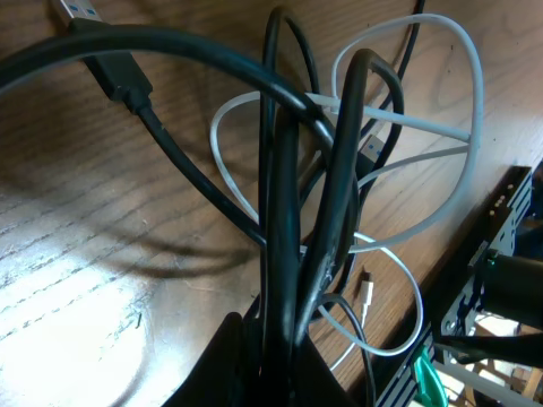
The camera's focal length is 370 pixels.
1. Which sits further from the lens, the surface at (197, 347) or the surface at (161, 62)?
Comparing the surface at (161, 62) with the surface at (197, 347), the object at greater depth is the surface at (197, 347).
